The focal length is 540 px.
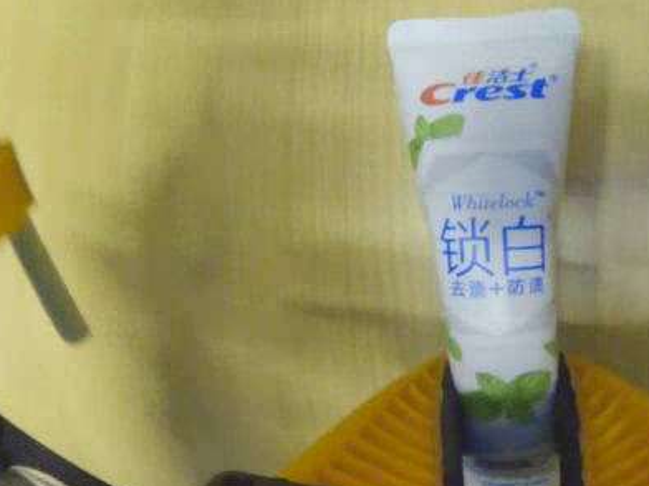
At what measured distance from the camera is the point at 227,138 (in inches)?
8.58

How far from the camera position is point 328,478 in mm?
92

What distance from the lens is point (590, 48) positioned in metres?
0.148

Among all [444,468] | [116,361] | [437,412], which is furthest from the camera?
[116,361]

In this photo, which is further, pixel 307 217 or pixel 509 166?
pixel 307 217

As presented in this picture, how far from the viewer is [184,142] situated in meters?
0.230

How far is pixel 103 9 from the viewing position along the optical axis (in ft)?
0.873

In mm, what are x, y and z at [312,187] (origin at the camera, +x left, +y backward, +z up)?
(5, -201, 23)

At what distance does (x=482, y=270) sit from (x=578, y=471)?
4.9cm

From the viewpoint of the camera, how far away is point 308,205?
0.663 ft

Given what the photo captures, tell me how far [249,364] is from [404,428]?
133mm

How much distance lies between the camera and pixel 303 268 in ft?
0.678

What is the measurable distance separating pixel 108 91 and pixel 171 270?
0.110 m

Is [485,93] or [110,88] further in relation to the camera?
[110,88]

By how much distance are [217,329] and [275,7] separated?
157 mm

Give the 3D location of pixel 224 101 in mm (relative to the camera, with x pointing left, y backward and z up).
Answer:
(45, -217, 64)

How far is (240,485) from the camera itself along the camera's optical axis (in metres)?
0.091

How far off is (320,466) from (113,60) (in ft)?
0.818

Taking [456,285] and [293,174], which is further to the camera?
[293,174]

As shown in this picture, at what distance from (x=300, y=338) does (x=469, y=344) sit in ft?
0.368

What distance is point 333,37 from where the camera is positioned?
0.190 metres

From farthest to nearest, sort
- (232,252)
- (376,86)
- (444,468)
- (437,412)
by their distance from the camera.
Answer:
(232,252) > (376,86) > (437,412) > (444,468)

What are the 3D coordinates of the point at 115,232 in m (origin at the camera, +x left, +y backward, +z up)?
(0.109, -0.260, 0.000)
